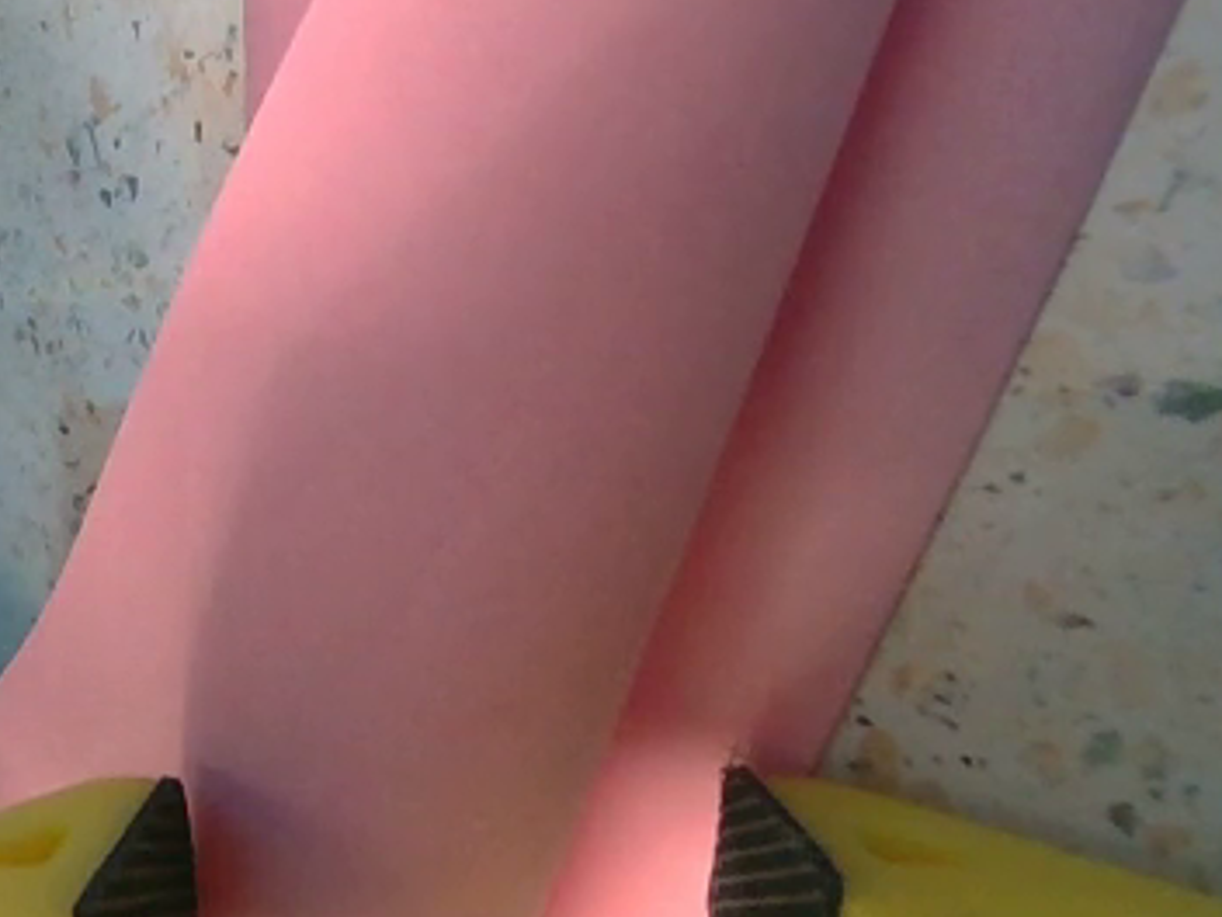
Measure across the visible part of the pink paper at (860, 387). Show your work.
Real size: about 1.3 cm
Edges: (768, 344), (972, 440)
Size in pixels = sqrt((972 - 768)^2 + (440 - 344)^2) = 225 px
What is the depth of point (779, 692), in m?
0.088
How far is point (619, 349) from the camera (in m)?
0.077
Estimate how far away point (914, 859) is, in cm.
7.6
